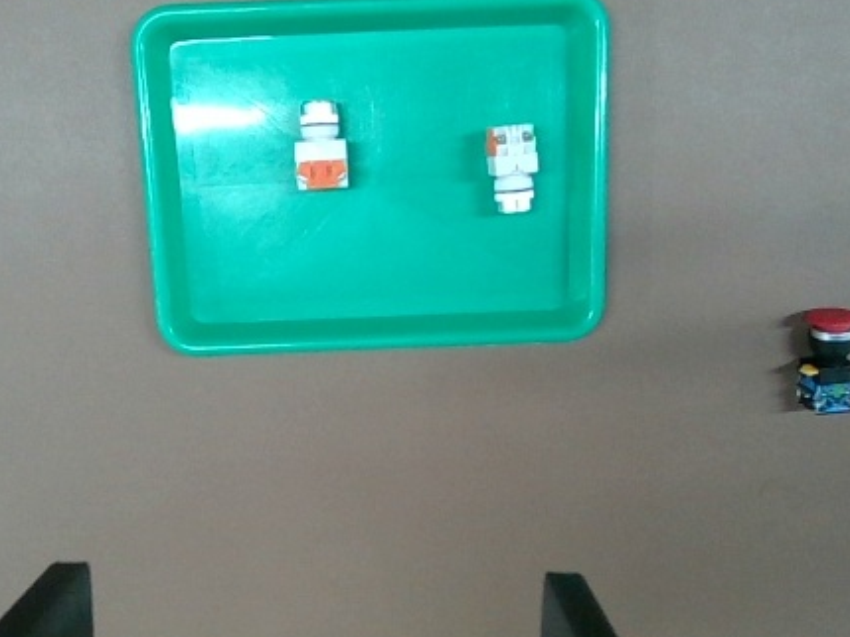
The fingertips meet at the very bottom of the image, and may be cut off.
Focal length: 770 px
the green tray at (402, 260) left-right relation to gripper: right
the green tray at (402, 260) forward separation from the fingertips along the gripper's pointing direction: 436 mm
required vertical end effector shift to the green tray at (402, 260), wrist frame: 76 mm up
